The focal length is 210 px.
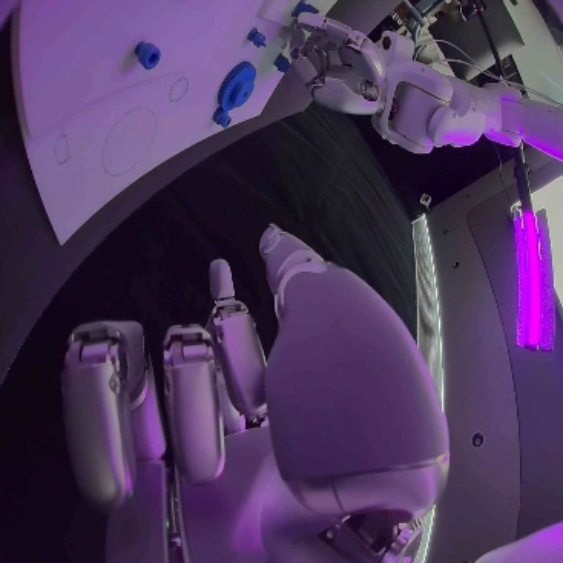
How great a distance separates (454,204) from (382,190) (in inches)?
38.61

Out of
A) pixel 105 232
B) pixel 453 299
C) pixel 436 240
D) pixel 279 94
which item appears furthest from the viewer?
pixel 436 240

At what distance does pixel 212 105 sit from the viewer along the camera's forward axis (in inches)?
9.09

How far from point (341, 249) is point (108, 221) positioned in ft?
3.450

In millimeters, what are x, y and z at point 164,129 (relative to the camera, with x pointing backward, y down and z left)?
(-187, -137, 127)

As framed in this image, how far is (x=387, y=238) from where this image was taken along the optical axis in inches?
65.50

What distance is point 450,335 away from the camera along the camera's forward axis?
4.056 feet

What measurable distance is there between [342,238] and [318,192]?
0.818 feet

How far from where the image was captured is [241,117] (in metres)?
0.333

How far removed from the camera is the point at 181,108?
0.608 ft

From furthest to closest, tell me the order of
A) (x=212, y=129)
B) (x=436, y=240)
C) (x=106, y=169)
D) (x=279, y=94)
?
(x=436, y=240) > (x=279, y=94) > (x=212, y=129) > (x=106, y=169)

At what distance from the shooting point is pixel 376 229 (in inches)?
61.18

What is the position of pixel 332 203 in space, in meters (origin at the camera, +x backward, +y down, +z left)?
(-1.183, -0.375, -0.298)

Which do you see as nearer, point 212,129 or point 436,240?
point 212,129

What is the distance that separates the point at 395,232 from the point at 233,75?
2.058 meters

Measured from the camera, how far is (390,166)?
2418 millimetres

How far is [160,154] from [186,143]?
0.048 meters

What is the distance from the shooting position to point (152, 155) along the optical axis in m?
0.199

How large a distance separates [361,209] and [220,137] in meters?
1.355

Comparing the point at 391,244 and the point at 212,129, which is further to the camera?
the point at 391,244

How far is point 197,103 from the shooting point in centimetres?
20.2

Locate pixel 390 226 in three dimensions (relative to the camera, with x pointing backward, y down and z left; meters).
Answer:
(-1.826, -0.443, -1.046)

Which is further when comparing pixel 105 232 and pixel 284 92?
pixel 284 92
